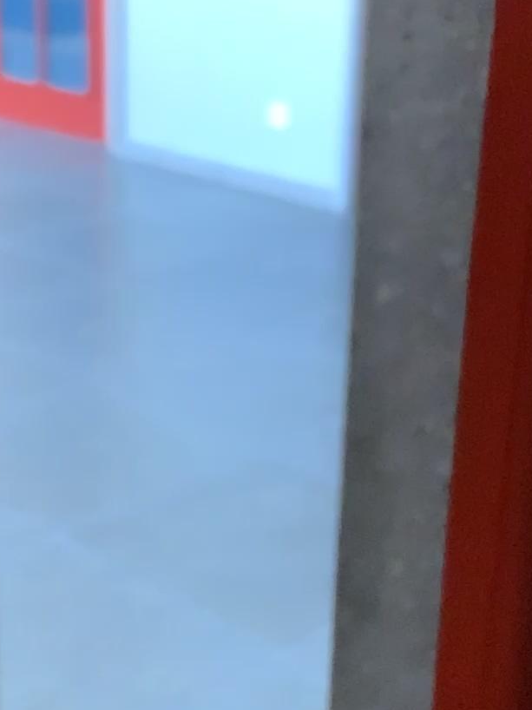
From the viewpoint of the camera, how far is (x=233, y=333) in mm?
4481

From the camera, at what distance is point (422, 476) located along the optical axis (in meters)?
0.45

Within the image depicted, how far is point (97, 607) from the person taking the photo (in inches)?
114

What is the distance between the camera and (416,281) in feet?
1.41

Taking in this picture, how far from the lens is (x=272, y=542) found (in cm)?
319

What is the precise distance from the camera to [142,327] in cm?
460
